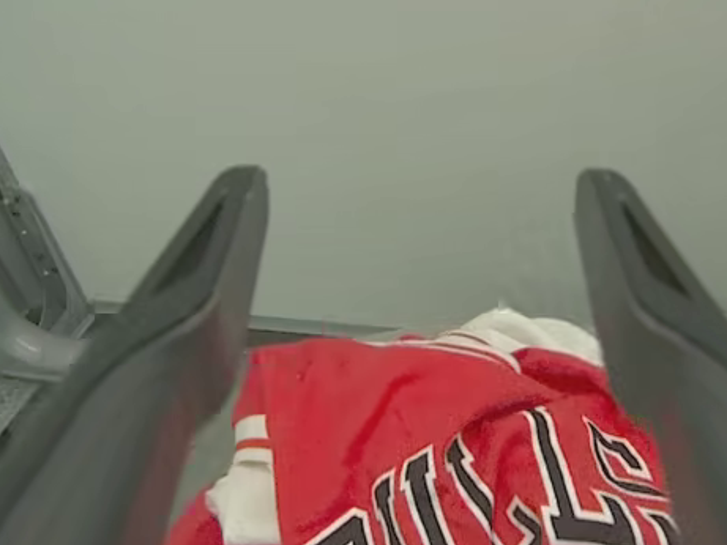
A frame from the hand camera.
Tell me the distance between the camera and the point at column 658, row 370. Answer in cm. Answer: 7.9
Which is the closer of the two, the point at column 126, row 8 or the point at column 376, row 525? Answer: point at column 376, row 525
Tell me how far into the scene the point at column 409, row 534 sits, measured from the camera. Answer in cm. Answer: 24.8
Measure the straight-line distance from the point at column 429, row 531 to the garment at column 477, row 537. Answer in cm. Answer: 1.5
